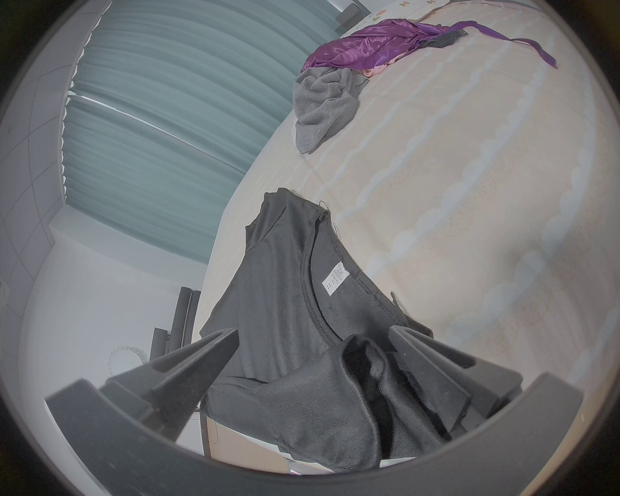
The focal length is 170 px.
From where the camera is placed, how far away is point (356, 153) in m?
0.214

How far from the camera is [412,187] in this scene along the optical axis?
13.5cm

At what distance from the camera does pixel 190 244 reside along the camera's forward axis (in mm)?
2069

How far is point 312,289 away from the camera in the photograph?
186 mm

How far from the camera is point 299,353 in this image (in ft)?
0.524

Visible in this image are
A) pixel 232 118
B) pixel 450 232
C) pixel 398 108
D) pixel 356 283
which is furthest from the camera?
pixel 232 118

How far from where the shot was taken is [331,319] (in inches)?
6.01

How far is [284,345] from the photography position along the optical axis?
0.595ft

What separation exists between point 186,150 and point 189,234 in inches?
44.28

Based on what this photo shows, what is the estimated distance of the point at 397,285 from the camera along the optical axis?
118 mm

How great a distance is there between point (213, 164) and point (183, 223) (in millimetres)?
928

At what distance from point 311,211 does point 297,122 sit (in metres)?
0.260

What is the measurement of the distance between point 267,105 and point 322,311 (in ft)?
5.374

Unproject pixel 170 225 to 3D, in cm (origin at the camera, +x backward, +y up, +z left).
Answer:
(-176.1, 28.5, 177.1)

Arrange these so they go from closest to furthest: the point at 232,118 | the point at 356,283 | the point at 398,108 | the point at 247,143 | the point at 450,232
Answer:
the point at 450,232, the point at 356,283, the point at 398,108, the point at 232,118, the point at 247,143

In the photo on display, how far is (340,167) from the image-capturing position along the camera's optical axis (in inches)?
9.14

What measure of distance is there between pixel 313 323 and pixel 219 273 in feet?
1.808

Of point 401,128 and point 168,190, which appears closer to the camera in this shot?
point 401,128

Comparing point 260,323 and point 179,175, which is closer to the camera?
point 260,323

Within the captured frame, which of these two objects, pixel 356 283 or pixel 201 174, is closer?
pixel 356 283

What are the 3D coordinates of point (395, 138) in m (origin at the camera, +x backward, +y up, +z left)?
(-0.168, 0.133, -0.104)

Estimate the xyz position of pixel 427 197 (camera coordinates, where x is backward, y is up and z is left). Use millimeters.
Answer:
(-121, 42, -100)

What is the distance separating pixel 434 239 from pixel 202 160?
6.105ft
